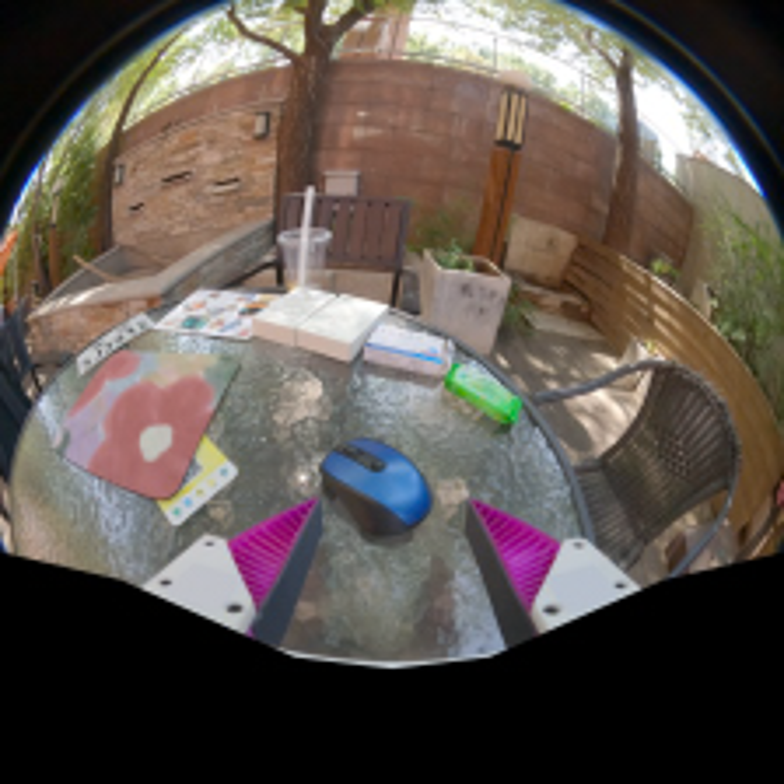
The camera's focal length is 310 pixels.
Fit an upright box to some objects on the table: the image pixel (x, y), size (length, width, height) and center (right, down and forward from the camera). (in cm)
- blue computer mouse: [369, 481], [8.4, 5.4, 3.3], [-1.3, 7.3, 22.2] cm

